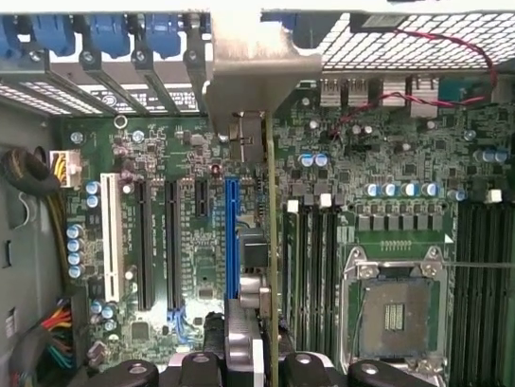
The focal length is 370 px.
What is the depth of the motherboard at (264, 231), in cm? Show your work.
True size ≈ 31.2 cm
Edge pixels: (68, 218), (513, 248)
Apparent size = √((513 - 68)² + (248 - 218)²) = 446 px
Distance from the camera = focal length · true size / apparent size = 370 · 31.2 / 446 = 25.9 cm
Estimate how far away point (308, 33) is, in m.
0.144
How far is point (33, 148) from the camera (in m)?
0.229
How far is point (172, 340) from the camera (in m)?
0.265
